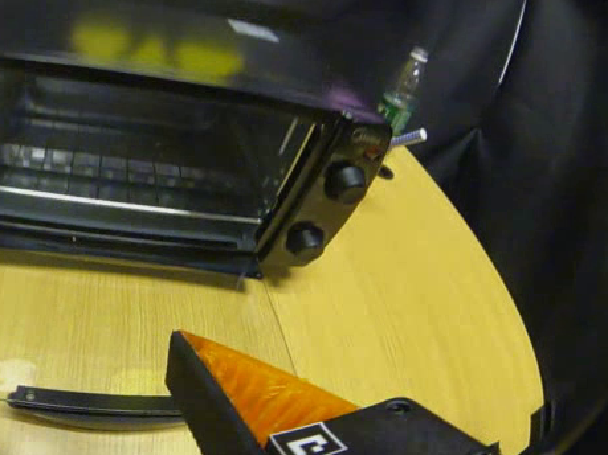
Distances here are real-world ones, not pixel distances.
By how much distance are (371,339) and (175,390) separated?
0.266m

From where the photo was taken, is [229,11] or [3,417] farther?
[229,11]

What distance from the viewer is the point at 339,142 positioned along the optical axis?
0.284 metres

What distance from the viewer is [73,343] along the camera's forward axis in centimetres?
24.7

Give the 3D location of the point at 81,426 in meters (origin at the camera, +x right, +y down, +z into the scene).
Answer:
(-0.114, 0.144, 0.209)

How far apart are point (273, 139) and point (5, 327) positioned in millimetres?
242

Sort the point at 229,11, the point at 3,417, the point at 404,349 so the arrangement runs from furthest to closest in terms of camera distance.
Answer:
the point at 229,11 > the point at 404,349 > the point at 3,417

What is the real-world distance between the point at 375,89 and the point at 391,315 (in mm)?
598

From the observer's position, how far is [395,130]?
65.0 centimetres

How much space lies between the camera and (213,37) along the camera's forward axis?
300mm

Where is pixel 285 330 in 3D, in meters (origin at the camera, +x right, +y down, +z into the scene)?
(-0.009, 0.094, 0.343)

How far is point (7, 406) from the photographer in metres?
0.192

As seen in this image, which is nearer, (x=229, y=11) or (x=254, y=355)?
(x=254, y=355)

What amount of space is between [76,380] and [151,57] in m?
0.240

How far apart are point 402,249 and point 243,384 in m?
0.401

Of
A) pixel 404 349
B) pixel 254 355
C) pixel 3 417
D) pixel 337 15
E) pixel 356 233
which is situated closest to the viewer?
pixel 3 417

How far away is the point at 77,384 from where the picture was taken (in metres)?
0.229

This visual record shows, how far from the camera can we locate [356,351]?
36.0cm

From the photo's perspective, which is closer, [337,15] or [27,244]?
[27,244]

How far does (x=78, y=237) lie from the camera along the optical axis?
0.279 m

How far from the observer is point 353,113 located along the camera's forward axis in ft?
0.911

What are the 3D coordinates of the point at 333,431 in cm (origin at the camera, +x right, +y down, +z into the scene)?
(1.4, 5.3, 9.1)

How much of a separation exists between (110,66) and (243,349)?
0.242 m
